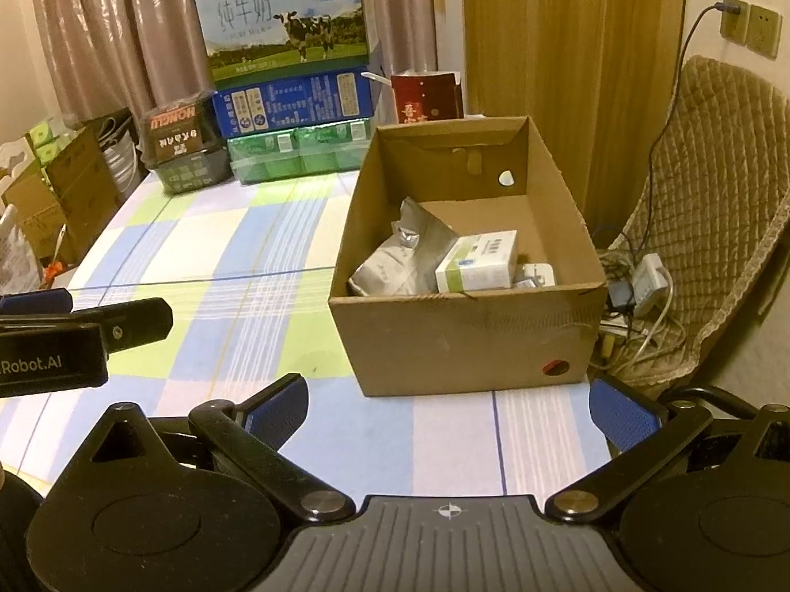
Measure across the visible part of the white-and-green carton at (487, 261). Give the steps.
Real size: about 7.7 cm
Edges: (437, 266), (515, 259)
Size in pixels = sqrt((515 - 437)^2 + (266 - 259)^2) = 78 px
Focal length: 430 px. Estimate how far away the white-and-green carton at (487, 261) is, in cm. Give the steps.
Depth = focal length * real size / size in pixels = 430 * 7.7 / 78 = 42.4 cm
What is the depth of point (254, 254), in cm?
58.2
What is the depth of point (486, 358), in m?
0.36
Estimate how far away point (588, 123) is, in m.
0.92
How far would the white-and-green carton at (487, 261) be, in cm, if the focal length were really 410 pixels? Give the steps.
Depth = focal length * real size / size in pixels = 410 * 7.7 / 78 = 40.5 cm
